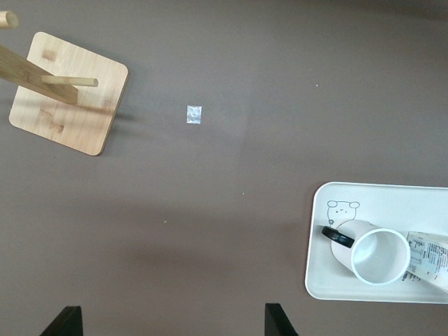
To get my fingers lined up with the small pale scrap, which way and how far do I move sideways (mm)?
Right by 7 mm.
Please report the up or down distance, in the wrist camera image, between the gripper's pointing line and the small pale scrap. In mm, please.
Up by 172 mm.
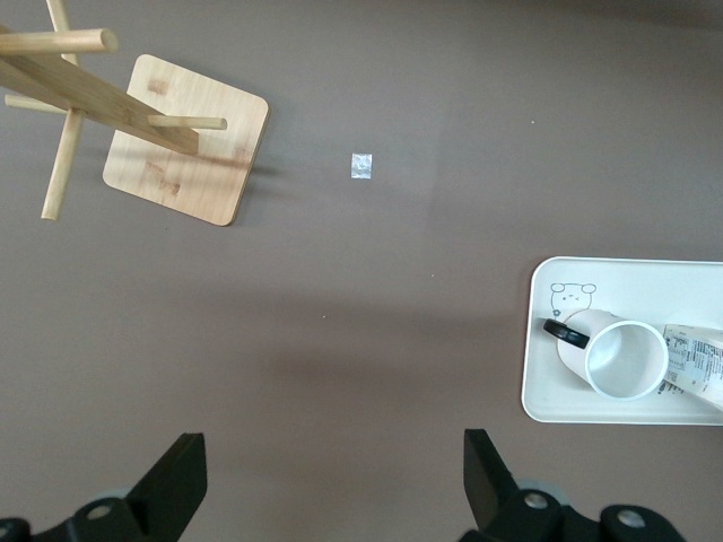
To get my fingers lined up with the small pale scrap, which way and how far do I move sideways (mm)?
Right by 3 mm.
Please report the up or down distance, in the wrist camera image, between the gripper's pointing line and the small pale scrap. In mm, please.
Up by 169 mm.
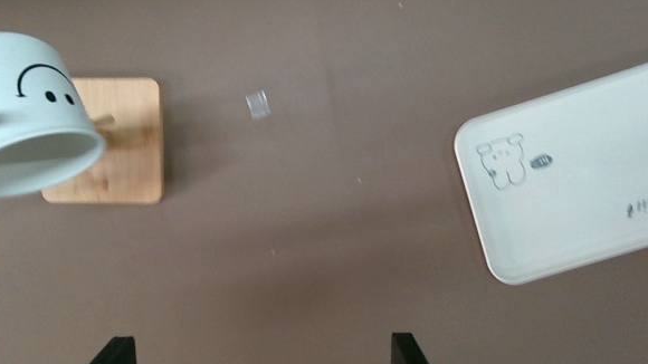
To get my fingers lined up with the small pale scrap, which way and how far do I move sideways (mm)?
Left by 37 mm.
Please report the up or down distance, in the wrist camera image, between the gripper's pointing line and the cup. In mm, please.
Up by 81 mm.
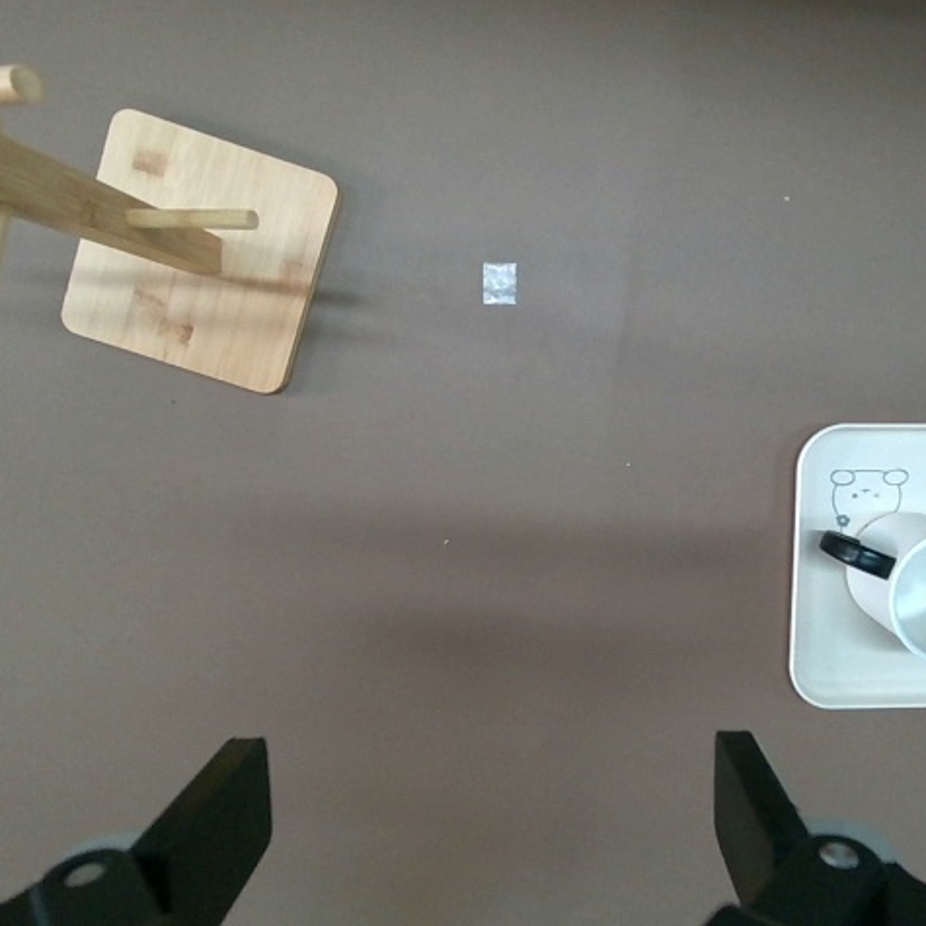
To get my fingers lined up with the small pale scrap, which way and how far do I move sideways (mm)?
Left by 25 mm.
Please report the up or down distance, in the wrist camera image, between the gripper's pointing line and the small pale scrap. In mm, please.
Up by 167 mm.
